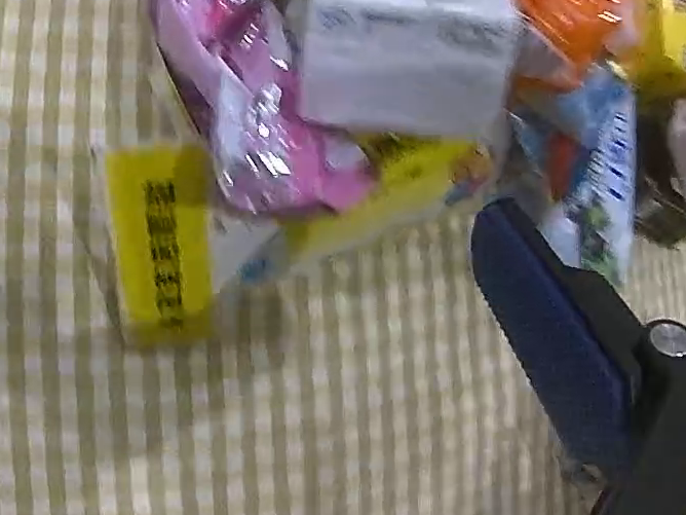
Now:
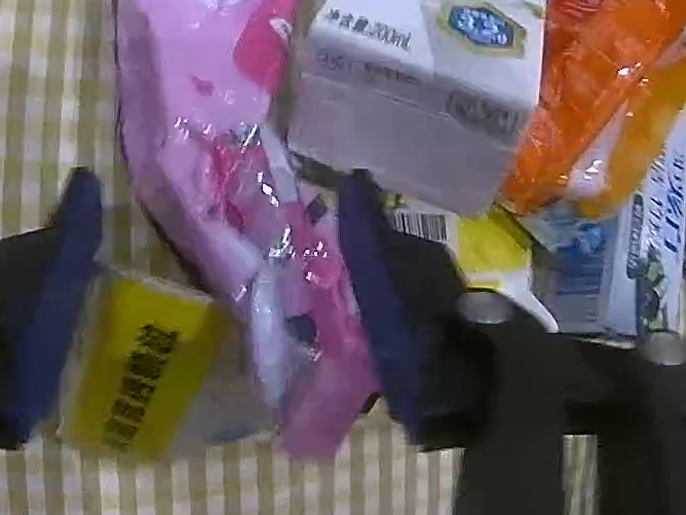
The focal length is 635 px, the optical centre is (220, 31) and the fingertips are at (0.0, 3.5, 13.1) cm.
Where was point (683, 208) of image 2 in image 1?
[629, 159]
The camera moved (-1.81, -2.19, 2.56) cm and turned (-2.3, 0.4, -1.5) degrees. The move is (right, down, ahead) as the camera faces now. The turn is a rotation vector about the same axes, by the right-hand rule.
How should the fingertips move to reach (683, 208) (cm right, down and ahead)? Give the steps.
In image 1: (629, 159)
Lens distortion: too large to triangulate
Depth by eye: about 19.1 cm
Right of the camera: about 18.0 cm
Down from the camera: about 6.9 cm
Offset = (right, down, depth) - fingertips = (18.0, 6.9, 19.1) - (0.0, 3.5, 13.1) = (18.0, 3.4, 6.0) cm
Between the fingers? no
